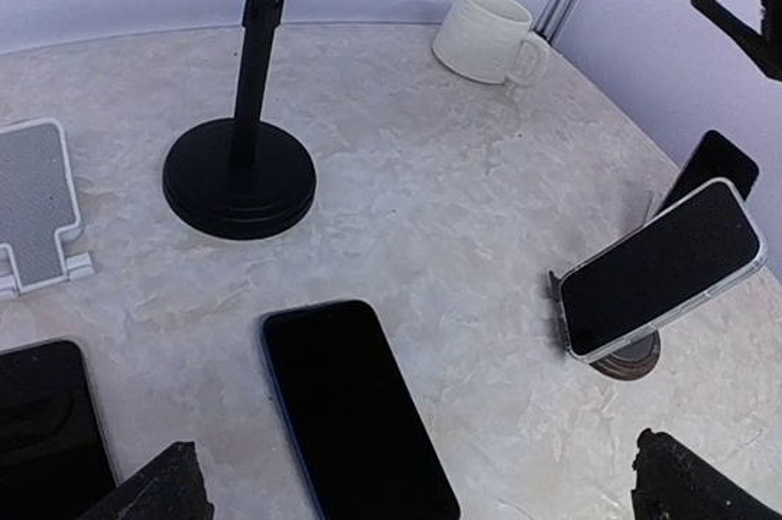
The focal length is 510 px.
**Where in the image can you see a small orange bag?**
no small orange bag in this image

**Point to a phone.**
(661, 267)

